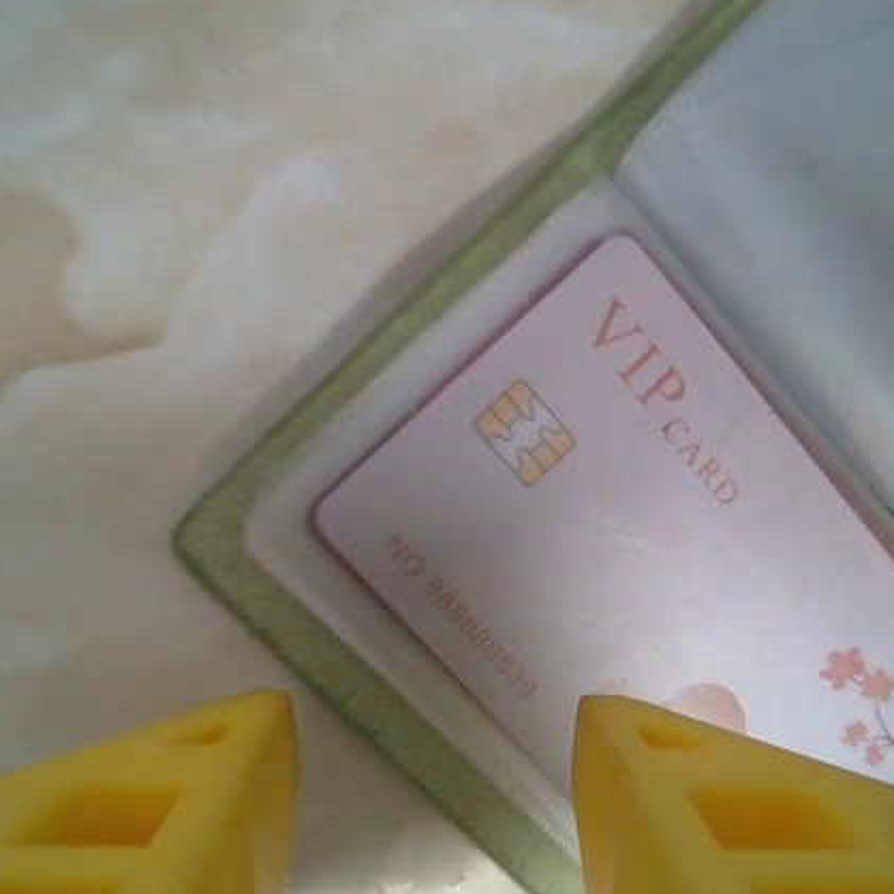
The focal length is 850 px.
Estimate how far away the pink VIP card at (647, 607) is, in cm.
11.4
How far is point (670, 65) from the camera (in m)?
0.124
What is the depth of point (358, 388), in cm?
11.3
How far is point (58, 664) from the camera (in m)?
0.104
